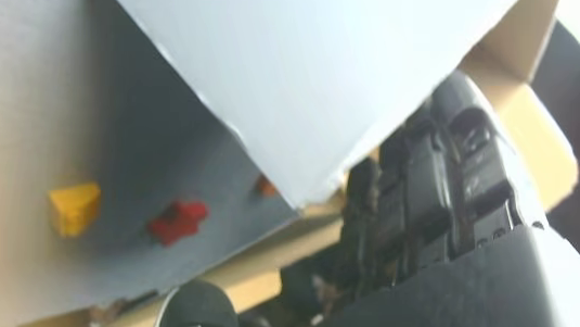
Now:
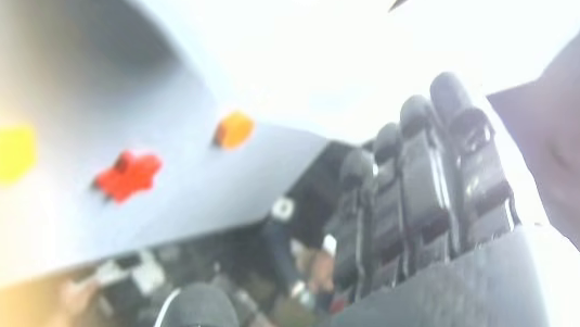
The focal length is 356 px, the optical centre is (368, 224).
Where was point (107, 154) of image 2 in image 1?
[161, 205]
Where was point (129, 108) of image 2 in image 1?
[185, 165]
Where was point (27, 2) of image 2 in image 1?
[108, 84]
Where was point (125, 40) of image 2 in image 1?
[187, 110]
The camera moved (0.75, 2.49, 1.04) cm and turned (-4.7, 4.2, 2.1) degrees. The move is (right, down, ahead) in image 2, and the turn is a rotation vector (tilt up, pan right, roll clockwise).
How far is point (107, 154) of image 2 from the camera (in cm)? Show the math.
In image 1: (161, 205)
Lens distortion: small
With the camera's turn undone = (161, 205) rotated by (4.7, -4.2, -2.1) degrees = (122, 182)
Shift in y = 182 - 154 = 28 px
Pixels from centre = 182 - 224 = -42 px
Depth = (focal length × move down - pixels from centre × move ahead) / shift = (356 × 2.49 - (-42) × 1.04) / 28 = (886.44 - (-43.68)) / 28 = 930.12 / 28 = 33.2 cm
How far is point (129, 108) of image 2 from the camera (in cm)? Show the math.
In image 1: (185, 165)
Lens distortion: small
With the camera's turn undone = (185, 165) rotated by (4.7, -4.2, -2.1) degrees = (144, 139)
Shift in y = 139 - 108 = 31 px
Pixels from centre = 139 - 224 = -85 px
Depth = (focal length × move down - pixels from centre × move ahead) / shift = (356 × 2.49 - (-85) × 1.04) / 31 = (886.44 - (-88.4)) / 31 = 974.84 / 31 = 31.4 cm
